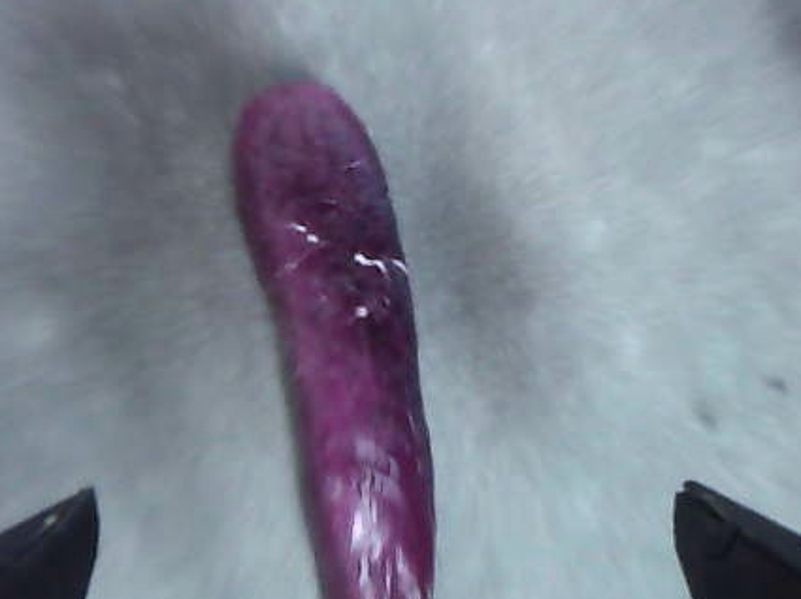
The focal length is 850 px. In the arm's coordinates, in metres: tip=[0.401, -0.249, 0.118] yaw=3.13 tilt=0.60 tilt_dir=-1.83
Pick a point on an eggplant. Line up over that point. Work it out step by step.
Eggplant: at (313, 208)
Where the gripper would land: (336, 523)
Gap right in the image ≈ -0.008 m
Gap up in the image ≈ 0.078 m
Image right, in the arm's axes = (cos(yaw), sin(yaw)) = (cos(3.13), sin(3.13)) = (-1.000, 0.012)
Image up, in the arm's axes = (-sin(yaw), cos(yaw)) = (-0.012, -1.000)
Move = gap right × image right + gap up × image up = -0.008 × (-1.000, 0.012) + 0.078 × (-0.012, -1.000) = (0.007, -0.078) m
New position = tip + move = (0.401, -0.249) + (0.007, -0.078) = (0.408, -0.327) m
Length of the move = √(0.007² + (-0.078)²) = 0.078 m
Lined up already (within 0.02 m)? 0.078 ≥ 0.02, so no
